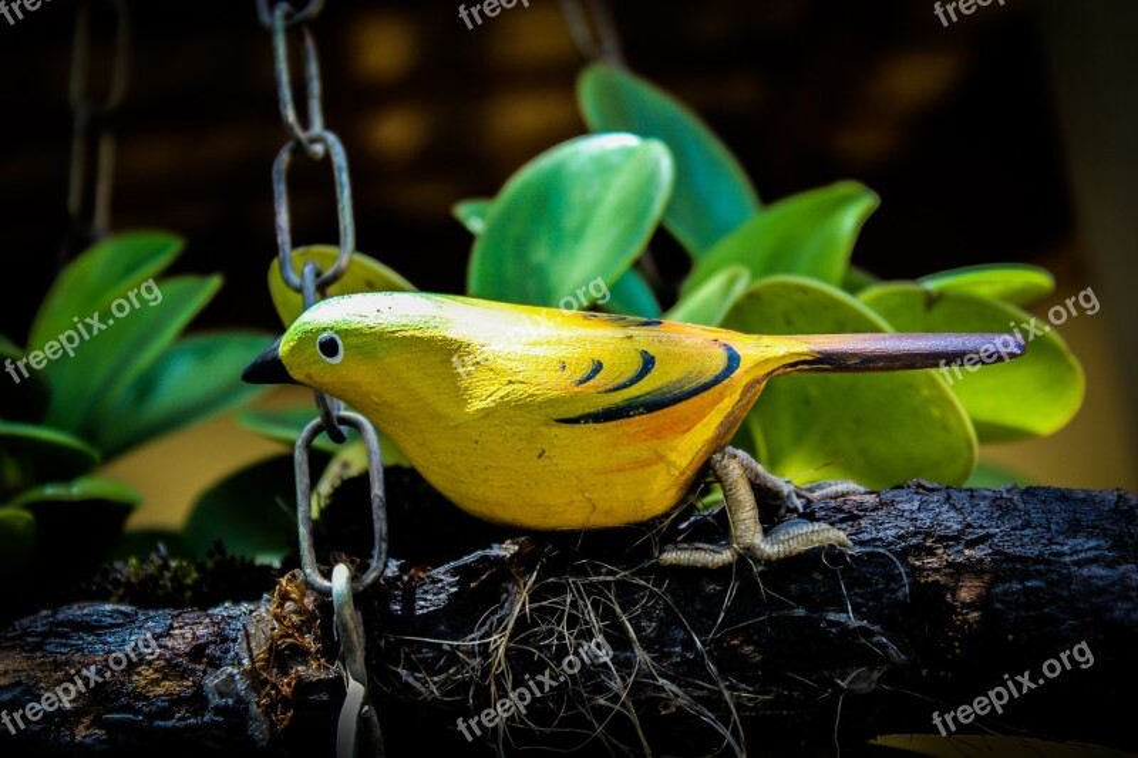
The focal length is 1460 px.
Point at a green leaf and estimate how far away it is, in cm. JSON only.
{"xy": [849, 404], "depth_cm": 33.1}
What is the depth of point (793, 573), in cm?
28.3
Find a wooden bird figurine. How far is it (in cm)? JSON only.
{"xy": [579, 406], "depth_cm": 27.5}
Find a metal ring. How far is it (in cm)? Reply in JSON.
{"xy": [306, 504], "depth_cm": 29.1}
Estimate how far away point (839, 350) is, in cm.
28.0
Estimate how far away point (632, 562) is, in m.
0.289
